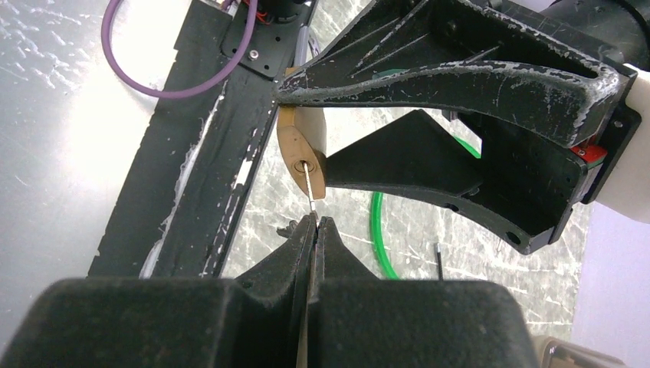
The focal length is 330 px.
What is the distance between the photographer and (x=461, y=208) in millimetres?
169

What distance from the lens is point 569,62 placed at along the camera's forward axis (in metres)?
0.09

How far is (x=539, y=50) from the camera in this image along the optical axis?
0.322 feet

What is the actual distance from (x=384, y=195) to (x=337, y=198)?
0.249 ft

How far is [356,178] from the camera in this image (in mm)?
185

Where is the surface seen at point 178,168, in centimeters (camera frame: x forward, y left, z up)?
(36.2, 16.6, 1.6)

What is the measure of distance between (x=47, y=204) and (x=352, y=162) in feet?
1.01

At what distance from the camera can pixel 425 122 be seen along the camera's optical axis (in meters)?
0.19

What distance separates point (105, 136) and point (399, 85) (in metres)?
0.33

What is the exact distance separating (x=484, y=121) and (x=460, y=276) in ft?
1.49

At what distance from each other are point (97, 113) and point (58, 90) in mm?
37

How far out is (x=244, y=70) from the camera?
0.40 metres

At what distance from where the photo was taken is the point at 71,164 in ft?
1.05

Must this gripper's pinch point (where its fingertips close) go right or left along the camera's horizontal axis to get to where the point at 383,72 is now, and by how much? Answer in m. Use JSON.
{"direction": "right", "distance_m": 0.027}

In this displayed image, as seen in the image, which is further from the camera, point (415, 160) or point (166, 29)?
point (166, 29)

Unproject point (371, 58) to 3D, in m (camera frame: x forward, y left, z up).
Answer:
(0.140, -0.017, 0.052)

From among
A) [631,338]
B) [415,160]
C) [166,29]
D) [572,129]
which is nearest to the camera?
[572,129]

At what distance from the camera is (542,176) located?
0.13 meters

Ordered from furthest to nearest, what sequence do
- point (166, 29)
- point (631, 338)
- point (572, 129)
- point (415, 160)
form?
1. point (631, 338)
2. point (166, 29)
3. point (415, 160)
4. point (572, 129)

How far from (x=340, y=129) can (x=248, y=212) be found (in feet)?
0.54

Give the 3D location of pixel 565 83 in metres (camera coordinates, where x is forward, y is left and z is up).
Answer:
(0.087, -0.062, 0.026)

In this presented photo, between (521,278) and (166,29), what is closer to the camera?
(166,29)

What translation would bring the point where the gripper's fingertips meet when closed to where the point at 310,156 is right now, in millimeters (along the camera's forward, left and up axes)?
(10, 4, 31)

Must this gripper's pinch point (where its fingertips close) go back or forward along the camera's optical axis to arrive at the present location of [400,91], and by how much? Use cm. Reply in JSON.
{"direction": "back", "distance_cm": 2.5}

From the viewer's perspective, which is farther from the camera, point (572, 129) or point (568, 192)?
point (568, 192)

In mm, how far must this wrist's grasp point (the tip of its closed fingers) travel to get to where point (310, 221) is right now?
14

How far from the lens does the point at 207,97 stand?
37.7 centimetres
